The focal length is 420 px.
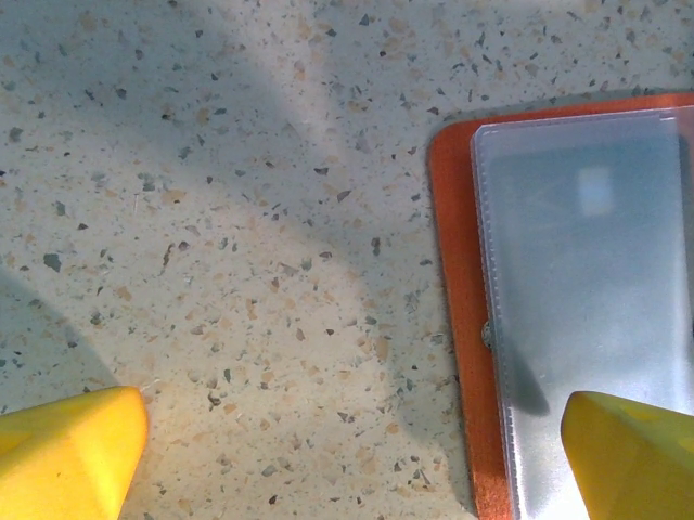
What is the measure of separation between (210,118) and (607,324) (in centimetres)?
11.0

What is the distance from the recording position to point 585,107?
106 mm

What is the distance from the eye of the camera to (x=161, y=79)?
0.311 feet

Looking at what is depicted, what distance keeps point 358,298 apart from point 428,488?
0.05 metres

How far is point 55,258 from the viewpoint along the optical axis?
0.09 metres

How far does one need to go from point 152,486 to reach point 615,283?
0.12m

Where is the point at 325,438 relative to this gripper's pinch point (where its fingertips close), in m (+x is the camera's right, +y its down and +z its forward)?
(-0.006, 0.009, 0.008)

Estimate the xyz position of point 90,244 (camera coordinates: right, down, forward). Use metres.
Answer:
(-0.058, -0.003, 0.094)

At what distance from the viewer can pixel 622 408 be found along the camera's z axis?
3.15 inches

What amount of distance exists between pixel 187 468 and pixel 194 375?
0.02 metres

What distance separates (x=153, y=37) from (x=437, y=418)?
112 mm

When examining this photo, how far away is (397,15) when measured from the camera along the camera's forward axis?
0.10 m

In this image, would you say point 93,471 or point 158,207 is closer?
point 93,471

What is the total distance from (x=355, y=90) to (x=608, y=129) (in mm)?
66

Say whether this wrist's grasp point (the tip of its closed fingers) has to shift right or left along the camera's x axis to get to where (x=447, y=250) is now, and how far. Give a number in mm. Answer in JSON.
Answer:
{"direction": "right", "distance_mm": 23}

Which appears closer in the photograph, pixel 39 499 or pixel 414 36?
pixel 39 499

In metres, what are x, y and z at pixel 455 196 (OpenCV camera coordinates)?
(0.026, -0.015, 0.103)

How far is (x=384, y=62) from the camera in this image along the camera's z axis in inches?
3.95

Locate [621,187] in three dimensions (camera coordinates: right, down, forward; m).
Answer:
(0.071, -0.018, 0.108)

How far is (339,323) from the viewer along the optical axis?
101 millimetres

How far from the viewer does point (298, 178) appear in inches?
3.89

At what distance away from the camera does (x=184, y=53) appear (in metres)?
0.10

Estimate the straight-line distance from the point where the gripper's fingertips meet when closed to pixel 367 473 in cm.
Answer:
2.1

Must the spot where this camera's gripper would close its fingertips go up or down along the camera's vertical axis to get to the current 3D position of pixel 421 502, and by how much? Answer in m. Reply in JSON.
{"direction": "down", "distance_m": 0.026}

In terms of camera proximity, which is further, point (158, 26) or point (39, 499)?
point (158, 26)
